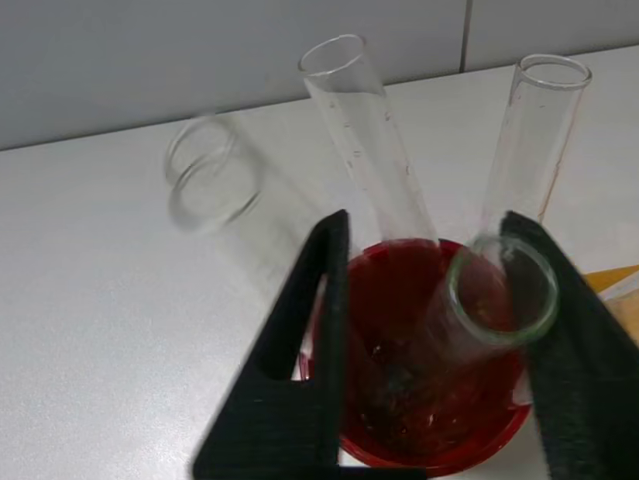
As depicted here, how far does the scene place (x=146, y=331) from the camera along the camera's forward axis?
293 mm

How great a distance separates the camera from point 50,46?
0.961 feet

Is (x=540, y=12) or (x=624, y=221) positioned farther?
(x=540, y=12)

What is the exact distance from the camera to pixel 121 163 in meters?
0.348

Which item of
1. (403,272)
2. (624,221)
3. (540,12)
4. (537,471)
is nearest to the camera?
(403,272)

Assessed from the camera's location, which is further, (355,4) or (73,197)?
(73,197)

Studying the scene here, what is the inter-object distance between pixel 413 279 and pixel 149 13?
0.203 meters

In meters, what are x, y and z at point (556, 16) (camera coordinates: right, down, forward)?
(0.145, -0.137, 0.289)

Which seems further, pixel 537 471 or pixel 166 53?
pixel 166 53

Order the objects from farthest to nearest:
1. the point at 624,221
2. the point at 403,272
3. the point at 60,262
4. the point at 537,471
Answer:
the point at 60,262 > the point at 624,221 > the point at 537,471 > the point at 403,272

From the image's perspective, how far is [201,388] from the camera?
273 mm

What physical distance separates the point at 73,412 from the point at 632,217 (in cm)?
32.4

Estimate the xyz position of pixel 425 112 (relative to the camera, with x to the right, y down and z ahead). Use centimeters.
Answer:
(6.9, -8.2, 31.7)

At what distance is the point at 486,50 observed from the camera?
31.2cm

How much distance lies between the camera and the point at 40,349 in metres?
0.301

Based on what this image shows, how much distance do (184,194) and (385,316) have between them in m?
0.183

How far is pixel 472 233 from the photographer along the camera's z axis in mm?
276

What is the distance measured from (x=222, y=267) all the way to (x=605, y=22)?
0.282m

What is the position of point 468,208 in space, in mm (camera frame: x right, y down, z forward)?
(87, -19, 284)

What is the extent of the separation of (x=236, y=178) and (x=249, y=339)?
106 mm

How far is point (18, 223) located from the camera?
1.119 ft

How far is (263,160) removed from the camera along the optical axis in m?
0.328

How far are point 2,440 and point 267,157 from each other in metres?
0.211
